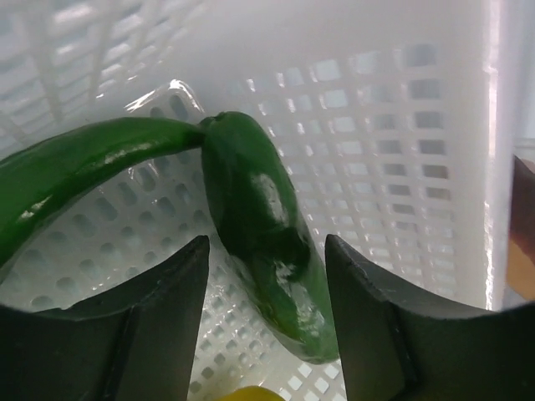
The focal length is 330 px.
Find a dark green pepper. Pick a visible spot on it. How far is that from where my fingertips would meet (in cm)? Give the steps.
Where the fingertips would meet: pixel (264, 236), depth: about 14.9 cm
Dark green pepper: pixel (251, 209), depth: about 11.7 cm
Forward = object depth - fingertip depth = 11.7 - 14.9 = -3.2 cm
Right of the fingertips: about -0.4 cm
Down from the fingertips: about -1.3 cm
Straight-line distance = sqrt(forward^2 + right^2 + down^2) = sqrt((-3.2)^2 + (-0.4)^2 + (-1.3)^2) = 3.5 cm
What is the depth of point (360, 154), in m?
0.118
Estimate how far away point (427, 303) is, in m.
0.070
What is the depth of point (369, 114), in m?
0.105
